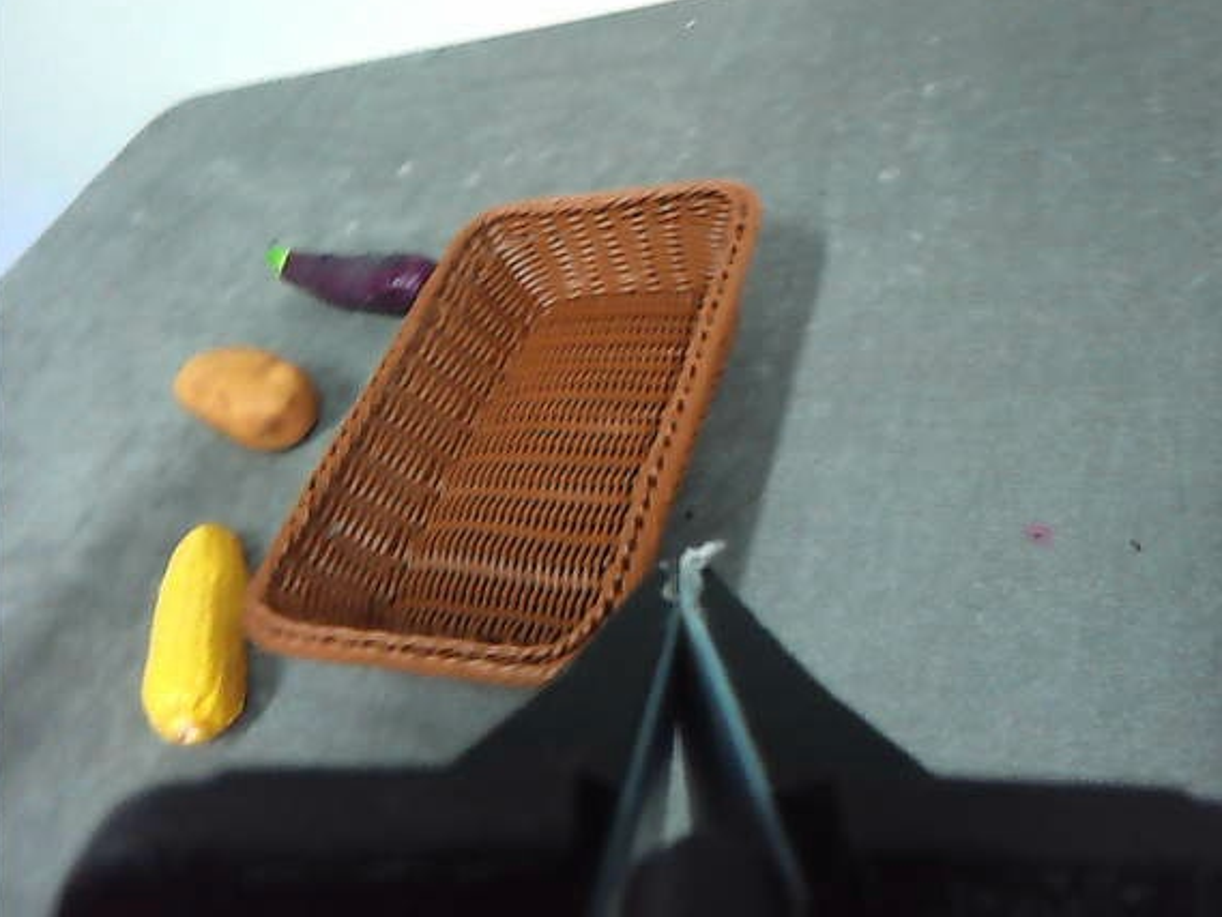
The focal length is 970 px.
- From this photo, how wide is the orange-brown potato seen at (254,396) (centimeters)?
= 5.2
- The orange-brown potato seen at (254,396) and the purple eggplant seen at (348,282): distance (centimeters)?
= 11.1
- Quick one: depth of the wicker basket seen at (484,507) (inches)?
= 19.5
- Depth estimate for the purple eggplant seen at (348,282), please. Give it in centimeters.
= 63.7
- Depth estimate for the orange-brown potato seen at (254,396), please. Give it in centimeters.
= 55.9
